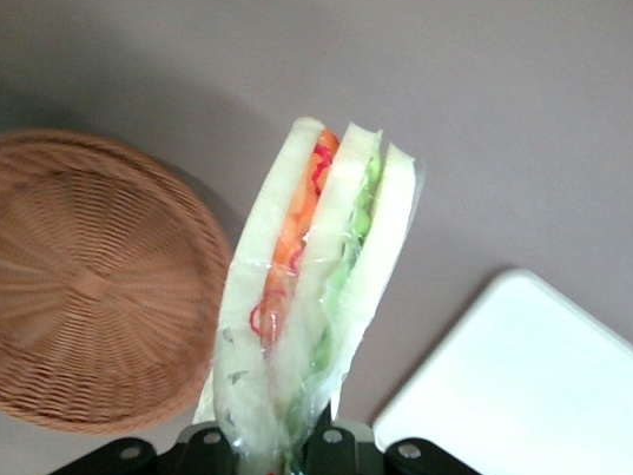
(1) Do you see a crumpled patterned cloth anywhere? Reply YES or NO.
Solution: NO
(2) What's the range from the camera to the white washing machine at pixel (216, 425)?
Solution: can't see any white washing machine
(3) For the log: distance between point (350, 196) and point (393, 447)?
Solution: approximately 0.072 m
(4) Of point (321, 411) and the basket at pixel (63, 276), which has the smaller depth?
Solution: point (321, 411)
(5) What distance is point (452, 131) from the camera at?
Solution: approximately 0.437 m
